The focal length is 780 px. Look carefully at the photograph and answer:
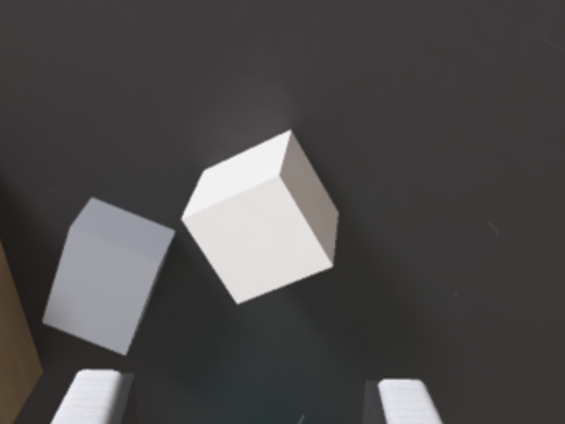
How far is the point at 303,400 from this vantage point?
27.2cm

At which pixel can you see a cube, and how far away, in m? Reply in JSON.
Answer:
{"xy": [263, 219], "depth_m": 0.205}

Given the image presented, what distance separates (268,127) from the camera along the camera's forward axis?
0.737ft

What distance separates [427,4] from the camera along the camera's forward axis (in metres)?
0.203

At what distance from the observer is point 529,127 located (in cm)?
21.6

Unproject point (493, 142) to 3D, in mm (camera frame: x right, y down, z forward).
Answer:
(59, -20, 219)

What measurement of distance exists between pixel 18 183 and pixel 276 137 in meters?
0.085

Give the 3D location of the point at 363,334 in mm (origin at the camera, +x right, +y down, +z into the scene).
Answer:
(26, 40, 256)

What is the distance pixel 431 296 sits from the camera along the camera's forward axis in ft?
0.807

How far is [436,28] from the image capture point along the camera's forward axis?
206 millimetres

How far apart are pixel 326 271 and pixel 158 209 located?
0.056 meters

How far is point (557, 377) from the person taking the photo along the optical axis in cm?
25.5

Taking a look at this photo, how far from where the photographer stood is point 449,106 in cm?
21.6

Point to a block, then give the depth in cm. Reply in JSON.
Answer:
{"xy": [107, 275], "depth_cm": 23.3}
